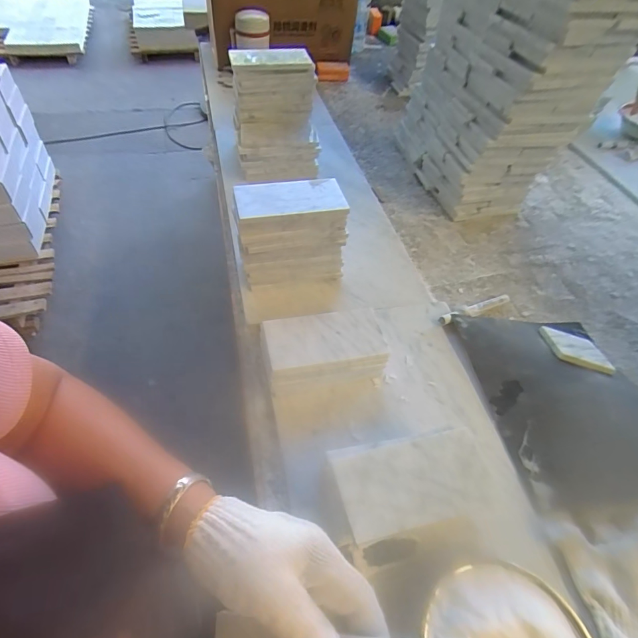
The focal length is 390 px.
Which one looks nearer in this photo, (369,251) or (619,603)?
(619,603)

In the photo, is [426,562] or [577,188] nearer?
[426,562]

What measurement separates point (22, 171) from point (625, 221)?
172.4 cm

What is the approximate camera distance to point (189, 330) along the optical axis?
57.62 inches

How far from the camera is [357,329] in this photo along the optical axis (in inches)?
20.42

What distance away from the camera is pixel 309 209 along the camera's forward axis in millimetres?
531

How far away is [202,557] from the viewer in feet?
0.790

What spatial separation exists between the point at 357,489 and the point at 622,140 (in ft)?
3.661

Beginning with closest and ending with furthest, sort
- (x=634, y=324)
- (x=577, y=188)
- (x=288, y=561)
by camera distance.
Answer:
(x=288, y=561) < (x=634, y=324) < (x=577, y=188)

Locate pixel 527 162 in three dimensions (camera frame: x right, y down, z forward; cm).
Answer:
(37.0, -27.9, 73.3)

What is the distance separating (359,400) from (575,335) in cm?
36.1

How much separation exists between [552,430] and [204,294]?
1347mm

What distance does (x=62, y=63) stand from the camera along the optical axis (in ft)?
5.801

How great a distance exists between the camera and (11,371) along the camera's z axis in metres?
0.248

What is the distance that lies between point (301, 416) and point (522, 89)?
0.589m

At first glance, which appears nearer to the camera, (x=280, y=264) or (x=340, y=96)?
(x=280, y=264)

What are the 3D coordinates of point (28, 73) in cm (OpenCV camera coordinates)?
(-130.5, -109.9, 164.8)

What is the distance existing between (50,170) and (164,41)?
854 millimetres

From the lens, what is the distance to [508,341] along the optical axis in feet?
1.898

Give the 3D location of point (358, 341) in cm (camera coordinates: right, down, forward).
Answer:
(4.9, 2.9, 50.6)

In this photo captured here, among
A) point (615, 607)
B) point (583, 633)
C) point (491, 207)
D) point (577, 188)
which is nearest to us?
point (583, 633)

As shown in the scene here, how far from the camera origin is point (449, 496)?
1.218ft

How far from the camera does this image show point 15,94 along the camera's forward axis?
1241mm
